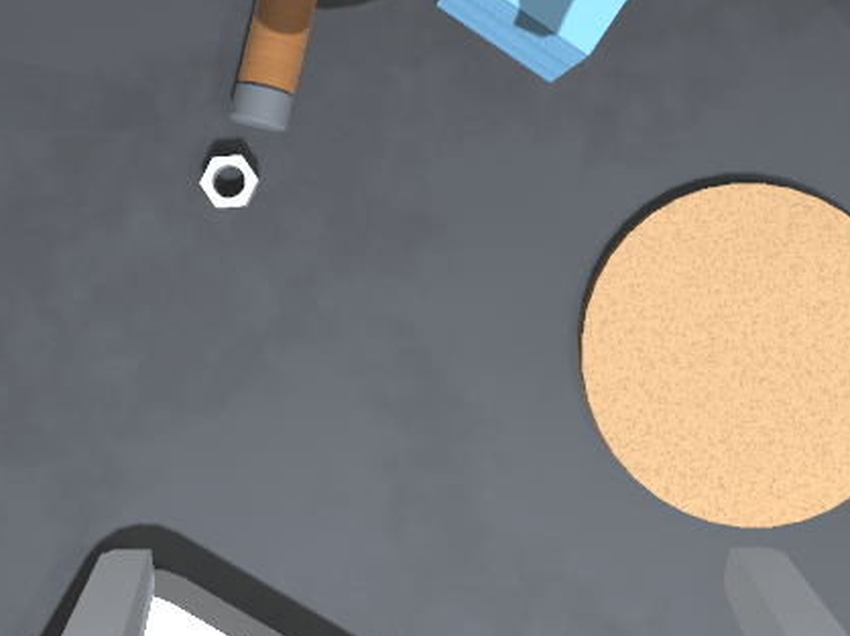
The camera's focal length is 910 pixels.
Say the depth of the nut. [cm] Around 23.1 cm.
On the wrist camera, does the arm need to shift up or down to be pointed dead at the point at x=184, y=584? The gripper should go down.
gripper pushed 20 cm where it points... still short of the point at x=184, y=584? no
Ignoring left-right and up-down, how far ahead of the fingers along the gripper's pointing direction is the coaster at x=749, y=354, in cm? Estimated 12.1 cm.
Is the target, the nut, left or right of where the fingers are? For the nut, it's left.
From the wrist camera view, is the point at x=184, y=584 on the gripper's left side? yes
